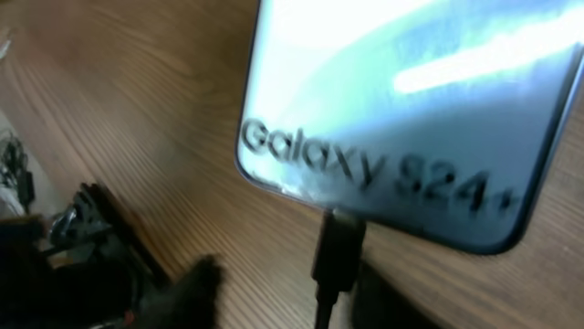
Query: to point at the phone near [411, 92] how must the gripper move in left right and up down
No need to be exact.
Result: 3 cm right / 6 cm up
Query: Work out how far the phone is from the camera's viewpoint. No need to be exact.
Result: 7 cm
